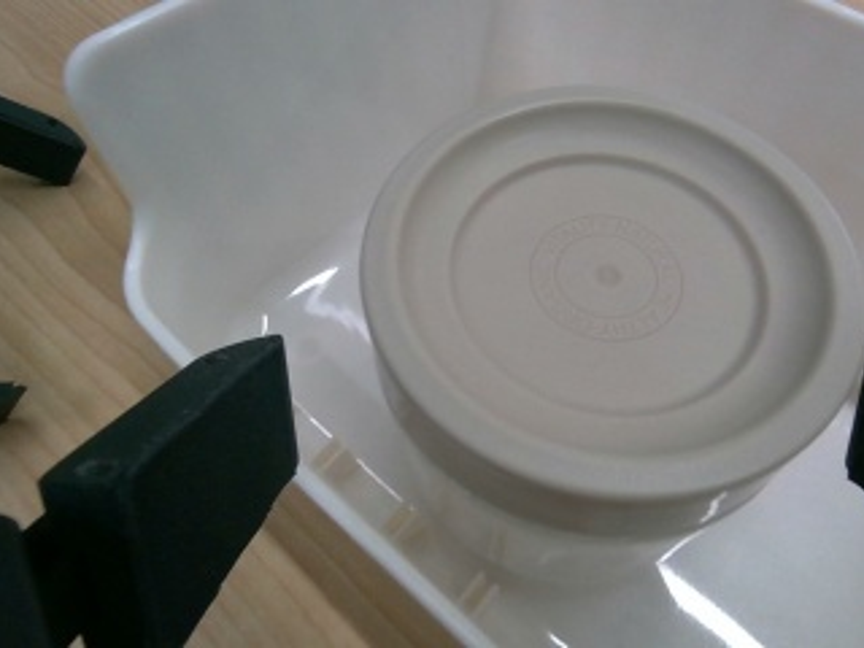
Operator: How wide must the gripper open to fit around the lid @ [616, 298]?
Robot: Approximately 7.7 cm.
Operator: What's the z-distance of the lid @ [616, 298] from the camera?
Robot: I'd say 9.6 cm.
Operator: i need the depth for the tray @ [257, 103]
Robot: It's roughly 14.8 cm from the lens.
